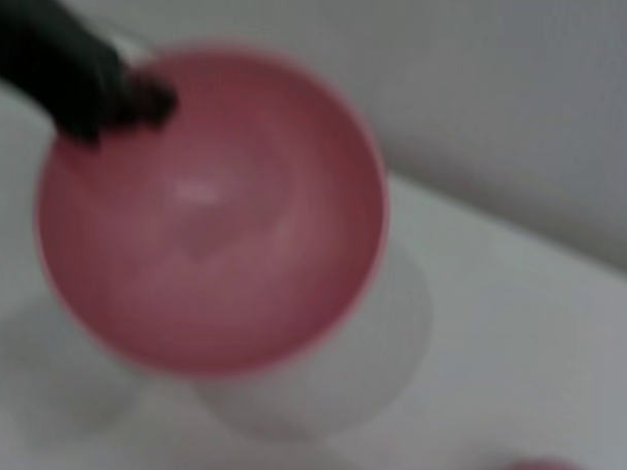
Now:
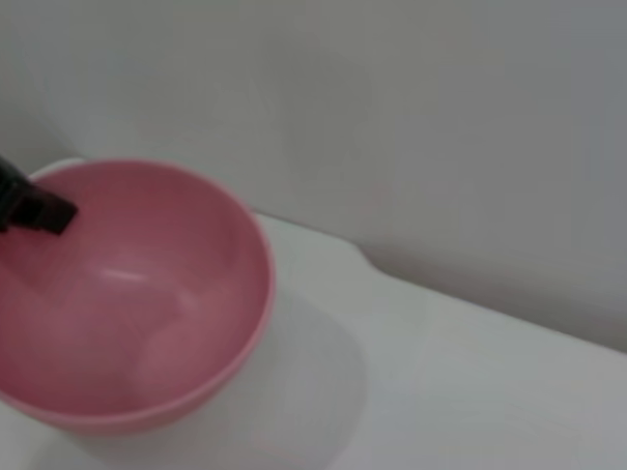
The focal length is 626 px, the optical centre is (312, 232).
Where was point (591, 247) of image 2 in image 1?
[530, 167]
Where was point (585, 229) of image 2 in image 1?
[528, 149]
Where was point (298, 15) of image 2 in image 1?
out of view
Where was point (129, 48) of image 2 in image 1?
out of view
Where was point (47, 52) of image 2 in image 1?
out of view
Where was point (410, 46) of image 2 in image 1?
out of view
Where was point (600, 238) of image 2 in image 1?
[540, 160]
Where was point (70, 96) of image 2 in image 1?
out of view
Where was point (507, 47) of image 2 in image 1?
out of view
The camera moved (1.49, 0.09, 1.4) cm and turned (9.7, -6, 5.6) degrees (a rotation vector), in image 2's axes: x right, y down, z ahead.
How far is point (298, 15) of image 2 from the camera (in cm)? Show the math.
In image 1: out of view, so can't triangulate
Depth by eye: about 42.7 cm
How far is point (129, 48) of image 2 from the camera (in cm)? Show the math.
In image 1: out of view, so can't triangulate
Depth by eye: about 53.9 cm
